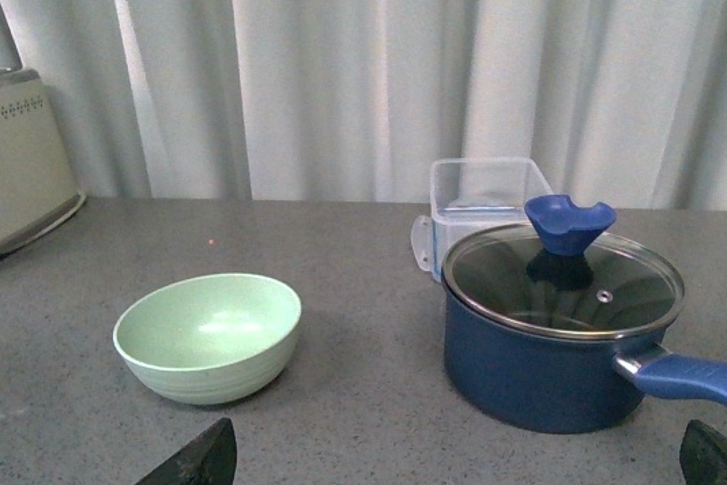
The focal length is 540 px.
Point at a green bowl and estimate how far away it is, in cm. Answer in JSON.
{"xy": [204, 339], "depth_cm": 44.9}
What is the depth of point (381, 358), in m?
0.449
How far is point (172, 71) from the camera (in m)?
0.678
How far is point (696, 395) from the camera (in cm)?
28.4
